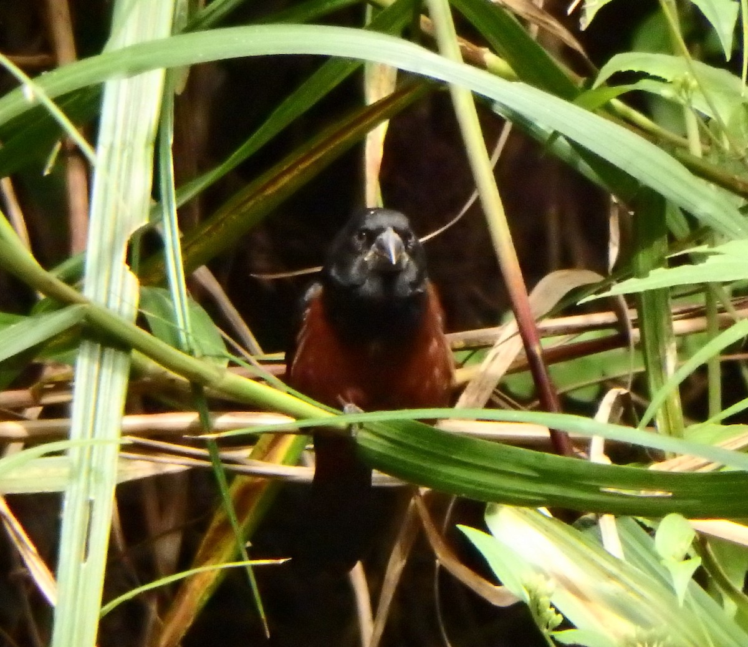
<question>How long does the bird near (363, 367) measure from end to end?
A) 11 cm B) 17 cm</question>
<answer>A)</answer>
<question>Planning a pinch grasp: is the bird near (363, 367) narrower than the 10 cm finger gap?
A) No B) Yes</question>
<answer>B)</answer>
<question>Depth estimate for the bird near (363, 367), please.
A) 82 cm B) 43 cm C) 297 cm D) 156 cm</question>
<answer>B)</answer>
